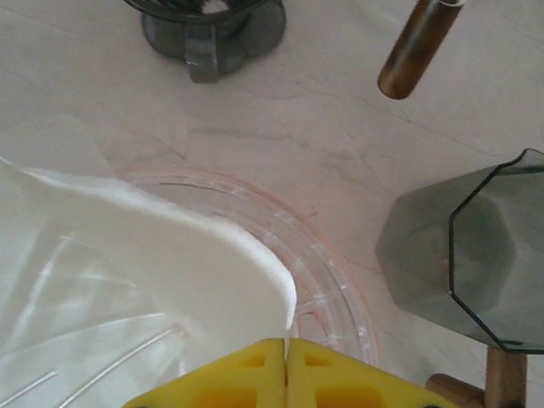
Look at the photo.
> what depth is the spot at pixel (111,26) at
~0.280 meters
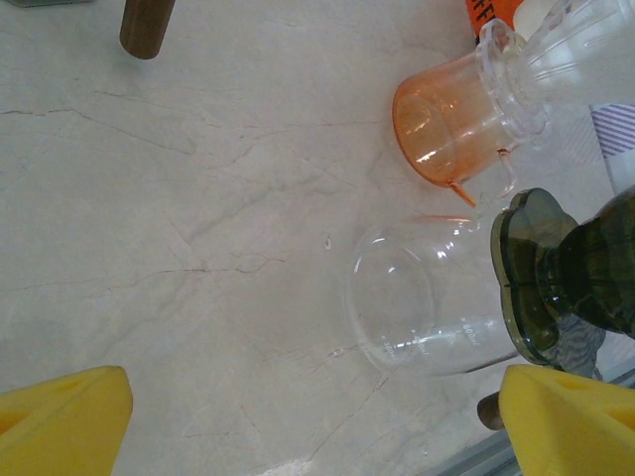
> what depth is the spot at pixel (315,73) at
~0.294 meters
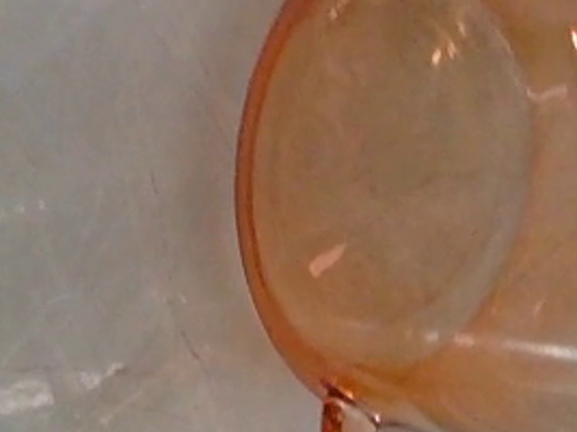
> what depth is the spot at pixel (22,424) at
~0.134 meters
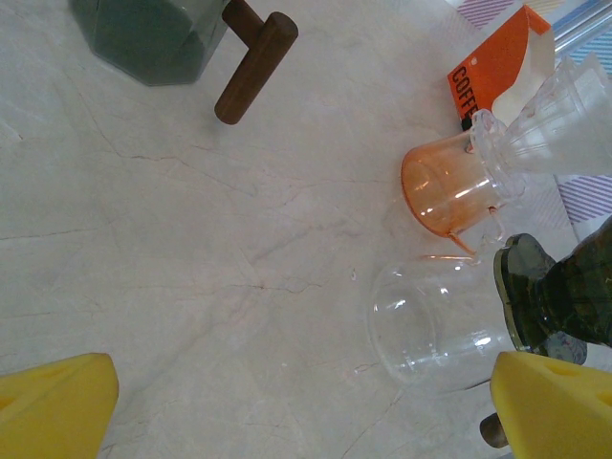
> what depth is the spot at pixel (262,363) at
~0.234 meters
